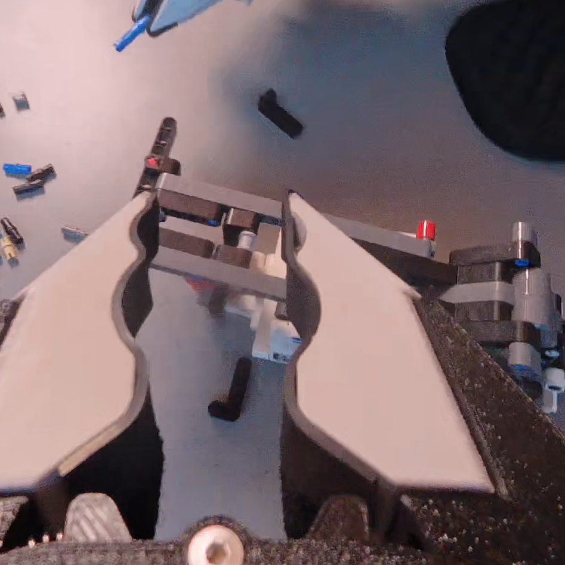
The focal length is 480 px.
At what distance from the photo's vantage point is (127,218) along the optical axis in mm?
115

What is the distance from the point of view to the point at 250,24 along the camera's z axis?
0.32 meters

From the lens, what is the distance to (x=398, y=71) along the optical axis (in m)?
0.33

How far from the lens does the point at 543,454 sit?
0.07m

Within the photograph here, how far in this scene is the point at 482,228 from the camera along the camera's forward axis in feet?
0.99

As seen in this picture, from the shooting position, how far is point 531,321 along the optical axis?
18.6 centimetres

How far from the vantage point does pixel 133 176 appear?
269 millimetres

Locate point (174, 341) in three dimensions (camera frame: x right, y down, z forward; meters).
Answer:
(-0.058, 0.030, 0.245)

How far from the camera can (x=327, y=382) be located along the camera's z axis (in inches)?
3.15

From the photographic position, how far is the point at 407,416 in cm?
7.6
